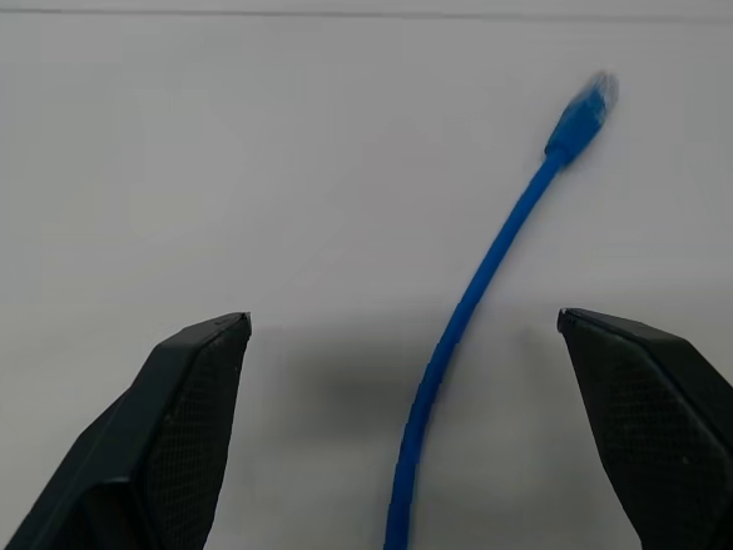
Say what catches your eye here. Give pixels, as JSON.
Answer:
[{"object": "blue cable", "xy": [462, 322]}]

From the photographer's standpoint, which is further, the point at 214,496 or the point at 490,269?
the point at 490,269

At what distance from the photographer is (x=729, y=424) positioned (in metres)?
0.061

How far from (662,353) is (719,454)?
1.6cm

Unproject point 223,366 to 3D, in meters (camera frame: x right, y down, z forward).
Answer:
(-0.025, 0.016, 0.084)

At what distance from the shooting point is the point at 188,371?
0.228ft

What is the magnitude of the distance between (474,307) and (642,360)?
0.179 ft

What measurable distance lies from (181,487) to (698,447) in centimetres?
6.7

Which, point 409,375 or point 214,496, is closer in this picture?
point 214,496

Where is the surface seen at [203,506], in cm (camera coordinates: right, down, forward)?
(-2.4, 3.4, 7.2)

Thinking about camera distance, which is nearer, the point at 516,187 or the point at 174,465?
the point at 174,465

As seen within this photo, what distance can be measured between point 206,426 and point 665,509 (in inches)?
2.61

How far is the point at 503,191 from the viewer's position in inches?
5.72

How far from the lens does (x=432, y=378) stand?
115 mm

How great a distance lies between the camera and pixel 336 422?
0.109 m

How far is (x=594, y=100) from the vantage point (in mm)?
156

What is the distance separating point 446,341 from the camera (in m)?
0.120

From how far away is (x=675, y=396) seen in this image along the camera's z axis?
6.6 centimetres
